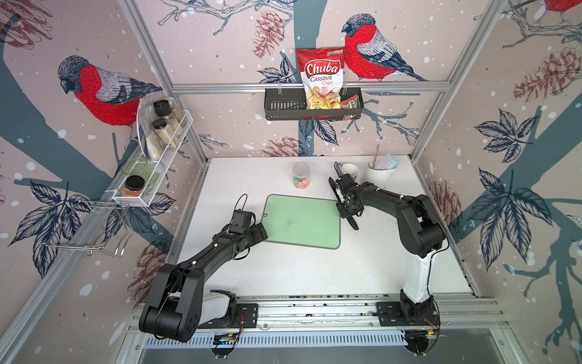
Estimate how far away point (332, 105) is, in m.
0.881
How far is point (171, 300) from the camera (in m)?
0.443
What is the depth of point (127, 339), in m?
0.714
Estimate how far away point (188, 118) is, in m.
0.923
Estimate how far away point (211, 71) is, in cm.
92.1
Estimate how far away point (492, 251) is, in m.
0.778
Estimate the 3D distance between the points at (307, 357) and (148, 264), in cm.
64.8
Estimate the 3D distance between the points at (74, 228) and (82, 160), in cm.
18.3
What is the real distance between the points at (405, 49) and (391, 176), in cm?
51.9
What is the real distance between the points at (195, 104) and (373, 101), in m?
0.839
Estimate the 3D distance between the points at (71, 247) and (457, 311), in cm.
116.0
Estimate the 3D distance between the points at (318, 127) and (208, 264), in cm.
85.6
